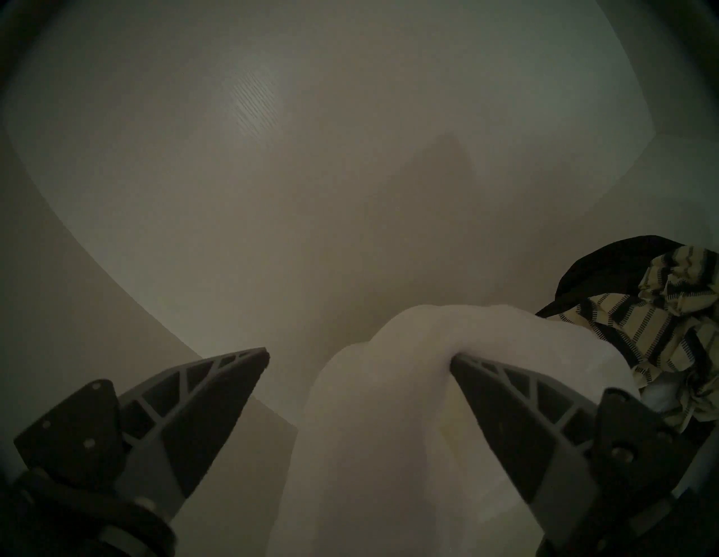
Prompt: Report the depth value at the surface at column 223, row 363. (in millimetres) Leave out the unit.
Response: 91

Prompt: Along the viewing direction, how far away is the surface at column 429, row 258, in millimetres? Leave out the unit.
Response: 410

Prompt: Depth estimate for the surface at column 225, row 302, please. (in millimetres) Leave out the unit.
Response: 375

